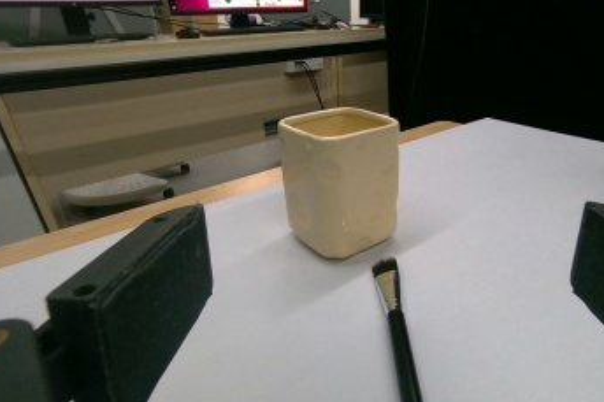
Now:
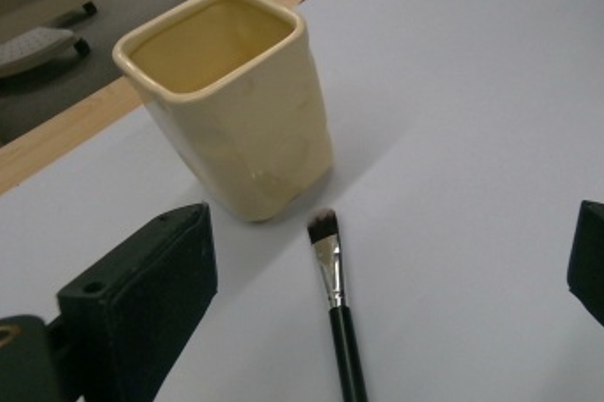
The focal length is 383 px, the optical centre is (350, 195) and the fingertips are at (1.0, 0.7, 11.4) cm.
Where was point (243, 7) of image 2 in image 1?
[354, 119]
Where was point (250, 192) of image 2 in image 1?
[335, 226]
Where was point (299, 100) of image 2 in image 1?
[385, 167]
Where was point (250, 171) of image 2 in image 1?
[342, 207]
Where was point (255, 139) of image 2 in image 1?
[353, 182]
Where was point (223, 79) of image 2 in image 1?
[348, 134]
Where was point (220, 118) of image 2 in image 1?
[341, 157]
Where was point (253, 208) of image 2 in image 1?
[333, 244]
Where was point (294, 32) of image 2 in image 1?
[391, 124]
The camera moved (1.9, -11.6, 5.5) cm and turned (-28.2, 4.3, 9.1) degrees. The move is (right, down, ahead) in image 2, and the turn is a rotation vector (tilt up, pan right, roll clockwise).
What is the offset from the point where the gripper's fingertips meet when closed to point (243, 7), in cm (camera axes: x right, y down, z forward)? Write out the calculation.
Match in image 1: (354, 119)
Lens distortion: small
With the camera's turn undone = (354, 119) rotated by (28.2, -4.3, -9.1) degrees = (288, -117)
Parallax in y = -117 - 7 = -124 px
Pixels from centre = -117 - 195 = -312 px
Depth = (focal length * move down - pixels from centre * move ahead) / parallax = (383 * (-11.6) - (-312) * 5.5) / (-124) = (-4442.8 - (-1716)) / (-124) = -2726.8 / (-124) = 22.0 cm
Right of the camera = (x - centre x) * depth / focal length = (243 - 350) * 22.0 / 383 = -6.1 cm
Down from the camera = (y - centre y) * depth / focal length = (7 - 195) * 22.0 / 383 = -10.8 cm
From the fingertips = (right, down, depth) - fingertips = (-6.1, -10.8, 22.0) - (1.0, 0.7, 11.4) = (-7.1, -11.5, 10.6) cm
Between the fingers? no
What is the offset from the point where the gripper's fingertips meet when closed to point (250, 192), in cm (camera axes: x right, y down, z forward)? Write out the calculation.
Match in image 1: (335, 226)
Lens distortion: small
With the camera's turn undone = (335, 226) rotated by (28.2, -4.3, -9.1) degrees = (292, 33)
Parallax in y = 33 - 192 = -159 px
Pixels from centre = 33 - 195 = -162 px
Depth = (focal length * move down - pixels from centre * move ahead) / parallax = (383 * (-11.6) - (-162) * 5.5) / (-159) = (-4442.8 - (-891)) / (-159) = -3551.8 / (-159) = 22.3 cm
Right of the camera = (x - centre x) * depth / focal length = (250 - 350) * 22.3 / 383 = -5.8 cm
Down from the camera = (y - centre y) * depth / focal length = (192 - 195) * 22.3 / 383 = -0.2 cm
From the fingertips = (right, down, depth) - fingertips = (-5.8, -0.2, 22.3) - (1.0, 0.7, 11.4) = (-6.8, -0.9, 10.9) cm
Between the fingers? no
